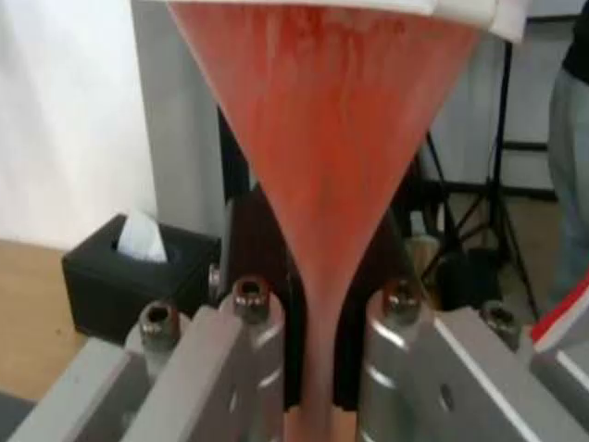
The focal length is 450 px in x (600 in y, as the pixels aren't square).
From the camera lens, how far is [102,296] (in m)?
0.604

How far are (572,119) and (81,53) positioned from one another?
33.72 inches

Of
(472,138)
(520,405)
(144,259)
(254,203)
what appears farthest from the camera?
(472,138)

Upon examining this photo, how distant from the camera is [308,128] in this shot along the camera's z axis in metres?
0.082

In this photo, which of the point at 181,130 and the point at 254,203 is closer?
the point at 254,203

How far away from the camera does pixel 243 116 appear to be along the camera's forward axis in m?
0.087

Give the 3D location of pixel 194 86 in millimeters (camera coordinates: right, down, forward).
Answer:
(-183, -185, 812)

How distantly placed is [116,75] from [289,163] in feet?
2.240

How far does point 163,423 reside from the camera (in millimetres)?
62

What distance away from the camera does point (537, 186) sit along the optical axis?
8.232 feet

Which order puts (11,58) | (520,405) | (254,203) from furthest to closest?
(11,58)
(254,203)
(520,405)

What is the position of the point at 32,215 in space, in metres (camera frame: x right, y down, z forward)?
(-0.509, -0.008, 0.844)

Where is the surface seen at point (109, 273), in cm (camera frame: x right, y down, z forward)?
(-24.9, 5.3, 59.3)

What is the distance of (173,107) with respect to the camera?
0.763 meters

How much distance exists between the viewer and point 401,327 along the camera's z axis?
9.3 cm

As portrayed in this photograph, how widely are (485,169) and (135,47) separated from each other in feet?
7.923

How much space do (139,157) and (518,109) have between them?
219.4cm

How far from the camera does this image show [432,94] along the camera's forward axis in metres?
0.085

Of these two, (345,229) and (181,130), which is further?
(181,130)

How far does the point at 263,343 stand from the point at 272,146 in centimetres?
2.9

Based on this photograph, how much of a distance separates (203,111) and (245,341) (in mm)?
802

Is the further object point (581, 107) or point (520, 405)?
point (581, 107)

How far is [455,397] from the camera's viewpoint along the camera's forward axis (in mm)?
77
